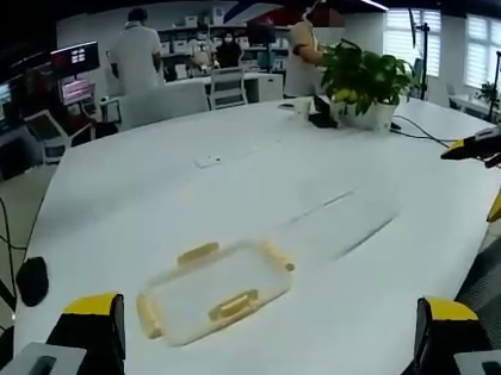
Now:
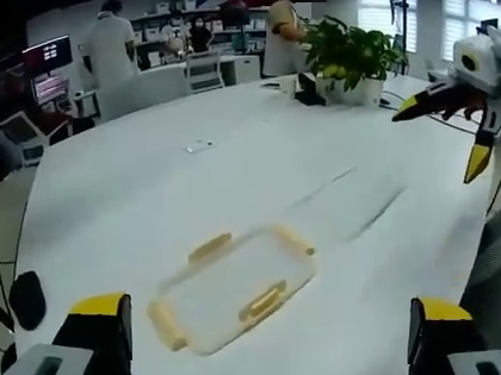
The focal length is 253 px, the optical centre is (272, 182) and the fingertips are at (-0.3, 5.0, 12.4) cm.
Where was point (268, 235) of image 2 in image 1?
[253, 249]
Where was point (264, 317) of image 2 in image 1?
[236, 319]
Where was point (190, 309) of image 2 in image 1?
[171, 305]
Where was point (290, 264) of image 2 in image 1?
[269, 277]
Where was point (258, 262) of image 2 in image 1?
[239, 272]
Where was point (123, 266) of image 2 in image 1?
[123, 262]
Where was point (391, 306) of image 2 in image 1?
[364, 323]
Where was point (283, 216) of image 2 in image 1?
[271, 232]
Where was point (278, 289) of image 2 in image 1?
[249, 297]
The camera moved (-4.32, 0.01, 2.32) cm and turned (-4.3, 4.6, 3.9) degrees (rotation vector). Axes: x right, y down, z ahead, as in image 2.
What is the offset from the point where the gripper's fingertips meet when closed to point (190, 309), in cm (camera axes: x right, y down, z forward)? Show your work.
In image 1: (171, 305)
Lens distortion: too large to triangulate
Estimated depth ≈ 24.1 cm
Right of the camera ≈ -9.0 cm
Down from the camera ≈ 13.8 cm
Offset = (right, down, depth) - fingertips = (-9.0, 13.8, 24.1) - (-0.3, 5.0, 12.4) = (-8.7, 8.8, 11.7) cm
Is that point where the fingertips would close? no
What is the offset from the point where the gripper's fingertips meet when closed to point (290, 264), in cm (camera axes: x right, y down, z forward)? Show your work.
In image 1: (269, 277)
Lens distortion: small
Without the rotation = (269, 277) rotated by (4.3, -4.6, -3.9) degrees = (255, 257)
Disparity in x = 255 - 290 = -35 px
Pixels from centre = 255 - 272 = -17 px
Depth = (focal length × move right - pixels from centre × move ahead) / disparity = (253 × (-4.32) - (-17) × 2.32) / (-35) = (-1092.96 - (-39.44)) / (-35) = -1053.52 / (-35) = 30.1 cm
Right of the camera ≈ 2.2 cm
Down from the camera ≈ 10.2 cm
Offset = (right, down, depth) - fingertips = (2.2, 10.2, 30.1) - (-0.3, 5.0, 12.4) = (2.5, 5.2, 17.7) cm
Is that point where the fingertips would close? no
